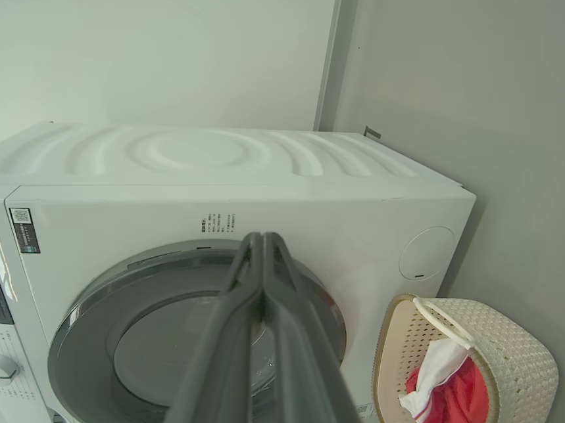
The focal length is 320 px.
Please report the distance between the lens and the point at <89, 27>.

I'd estimate 24.5 inches.

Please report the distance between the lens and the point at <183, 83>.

I'd estimate 28.3 inches.

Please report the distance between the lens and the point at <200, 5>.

I'd estimate 25.9 inches.

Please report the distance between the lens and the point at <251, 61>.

I'd estimate 28.9 inches.

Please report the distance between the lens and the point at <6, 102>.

I'd estimate 24.6 inches.

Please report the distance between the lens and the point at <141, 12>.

I'd estimate 25.1 inches.

